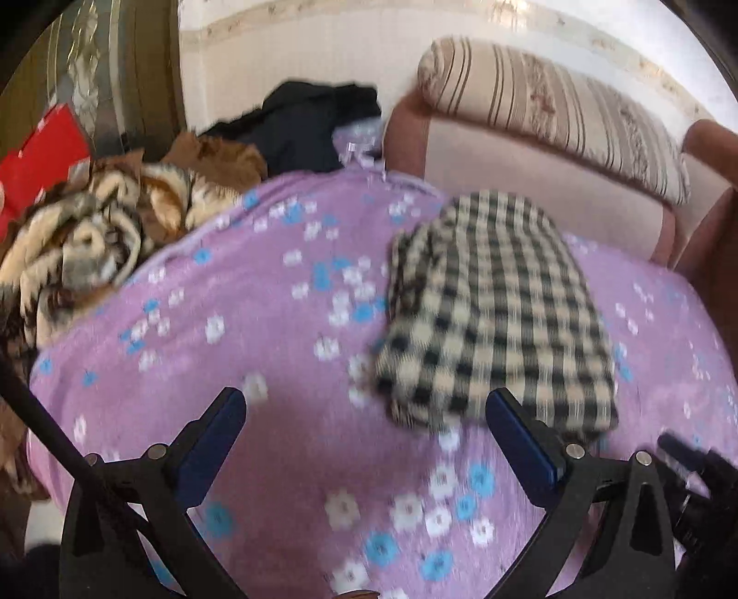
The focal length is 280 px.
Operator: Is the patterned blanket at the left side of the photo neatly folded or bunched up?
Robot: Bunched up
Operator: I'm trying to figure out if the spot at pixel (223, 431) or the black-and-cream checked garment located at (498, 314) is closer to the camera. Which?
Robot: The spot at pixel (223, 431)
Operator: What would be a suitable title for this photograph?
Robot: Checked Cloth on a Floral Bed
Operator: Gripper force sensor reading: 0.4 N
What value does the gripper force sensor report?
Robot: The gripper force sensor reports a value of 0.4 N.
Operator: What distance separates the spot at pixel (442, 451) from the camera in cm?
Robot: Around 18.7 centimetres
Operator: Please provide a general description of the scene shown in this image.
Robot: The image shows a bed covered with a purple floral sheet, on which a black-and-cream checked cloth item is lying. A striped cushion rests at the far right, while a crumpled brown patterned blanket and a dark cloth lie towards the left. Parts of a black gripper are visible in the foreground.
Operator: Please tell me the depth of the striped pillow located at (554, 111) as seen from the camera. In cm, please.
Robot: Around 37.7 centimetres
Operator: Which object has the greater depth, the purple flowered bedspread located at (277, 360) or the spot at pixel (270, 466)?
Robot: The purple flowered bedspread located at (277, 360)
